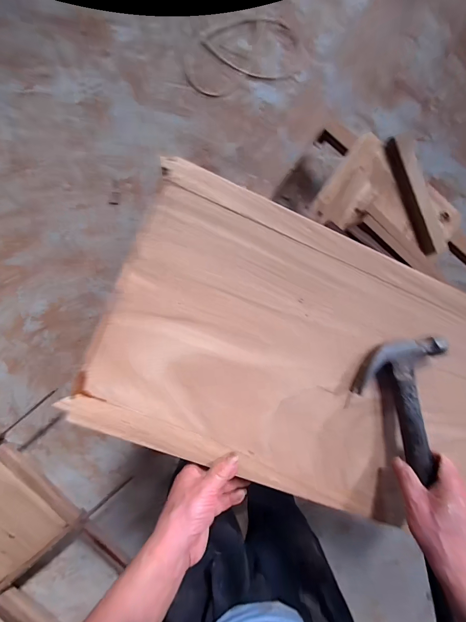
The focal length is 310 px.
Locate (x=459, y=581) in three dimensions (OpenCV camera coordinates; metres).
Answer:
(0.230, 0.274, 0.311)

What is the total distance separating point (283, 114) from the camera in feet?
3.820

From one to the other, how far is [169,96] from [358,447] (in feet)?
3.978

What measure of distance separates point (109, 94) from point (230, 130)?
42.7 cm

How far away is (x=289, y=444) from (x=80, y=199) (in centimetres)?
104.5

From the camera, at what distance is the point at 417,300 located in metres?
0.425

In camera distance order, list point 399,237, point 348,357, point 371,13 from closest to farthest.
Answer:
point 348,357, point 399,237, point 371,13

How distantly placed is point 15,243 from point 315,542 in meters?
1.227

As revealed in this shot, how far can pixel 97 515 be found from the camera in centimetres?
107.1

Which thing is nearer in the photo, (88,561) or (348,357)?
(348,357)

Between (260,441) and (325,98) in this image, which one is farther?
(325,98)

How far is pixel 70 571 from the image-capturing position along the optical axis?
1.047 meters

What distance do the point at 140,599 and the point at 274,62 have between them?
4.739 ft

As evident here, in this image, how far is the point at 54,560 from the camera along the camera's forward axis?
1.034 meters

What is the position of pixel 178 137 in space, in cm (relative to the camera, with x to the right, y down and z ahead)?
(-19.8, -62.5, 110.7)

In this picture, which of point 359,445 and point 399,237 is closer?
point 359,445

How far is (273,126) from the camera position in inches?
46.12

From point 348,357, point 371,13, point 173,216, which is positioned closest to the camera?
point 173,216

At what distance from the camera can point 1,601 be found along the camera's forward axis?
3.090 feet

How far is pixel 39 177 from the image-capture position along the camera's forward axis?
103.1 cm

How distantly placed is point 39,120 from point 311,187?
0.997 m

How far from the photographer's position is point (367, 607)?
3.698 ft

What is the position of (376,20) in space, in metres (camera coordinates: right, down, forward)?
(0.488, -0.989, 1.044)
